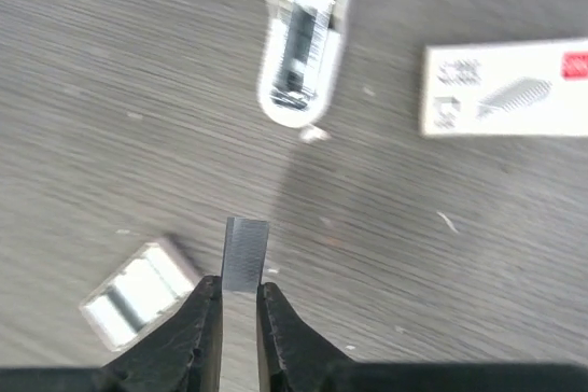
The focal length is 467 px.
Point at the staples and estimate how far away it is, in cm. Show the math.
Position in the image: (245, 253)
Edges: (240, 291), (249, 219)
Size in pixels = sqrt((249 - 240)^2 + (291 - 219)^2) = 73 px
Actual size: about 2.3 cm
Depth = focal length * actual size / size in pixels = 467 * 2.3 / 73 = 14.7 cm
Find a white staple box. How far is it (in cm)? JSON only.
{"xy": [514, 87], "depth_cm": 15.6}
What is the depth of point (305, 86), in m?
0.18
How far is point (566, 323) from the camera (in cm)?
18.5
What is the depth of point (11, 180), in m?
0.24
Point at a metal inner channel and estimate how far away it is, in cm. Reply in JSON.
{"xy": [302, 47], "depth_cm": 17.4}
